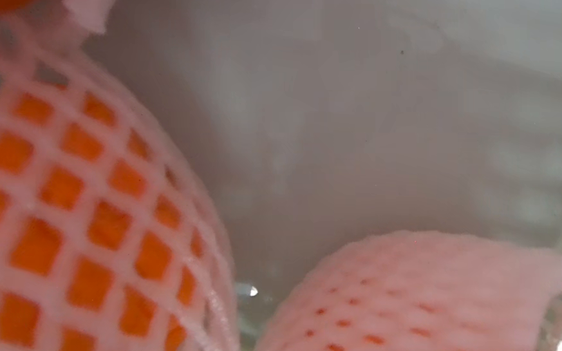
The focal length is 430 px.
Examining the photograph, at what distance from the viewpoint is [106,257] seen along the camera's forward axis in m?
0.083

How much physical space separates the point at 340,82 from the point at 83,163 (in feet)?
0.200

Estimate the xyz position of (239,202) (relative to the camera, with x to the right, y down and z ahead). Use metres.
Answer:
(-0.010, 0.008, 0.131)

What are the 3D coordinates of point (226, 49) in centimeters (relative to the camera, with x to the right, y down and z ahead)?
(-1.2, -2.9, 12.0)

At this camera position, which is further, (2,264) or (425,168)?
(425,168)

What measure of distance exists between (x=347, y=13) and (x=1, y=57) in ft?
0.225

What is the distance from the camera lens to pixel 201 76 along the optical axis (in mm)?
123

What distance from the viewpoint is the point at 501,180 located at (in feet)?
0.376

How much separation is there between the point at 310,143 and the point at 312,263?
0.035 meters

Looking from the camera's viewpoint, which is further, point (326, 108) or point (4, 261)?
point (326, 108)

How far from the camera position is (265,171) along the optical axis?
12.8 centimetres

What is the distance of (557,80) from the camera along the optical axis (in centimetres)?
10.4

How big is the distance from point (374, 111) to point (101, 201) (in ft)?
0.218

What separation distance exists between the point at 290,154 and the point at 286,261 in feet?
0.104

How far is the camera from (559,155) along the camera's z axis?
0.109 metres

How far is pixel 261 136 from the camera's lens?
125 mm

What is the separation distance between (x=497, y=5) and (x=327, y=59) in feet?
0.147

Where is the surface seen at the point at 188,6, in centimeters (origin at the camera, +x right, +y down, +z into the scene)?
(-2.0, -3.8, 11.9)

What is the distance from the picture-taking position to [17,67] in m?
0.090

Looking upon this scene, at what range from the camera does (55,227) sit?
81 millimetres

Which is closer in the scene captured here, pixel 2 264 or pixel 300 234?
pixel 2 264
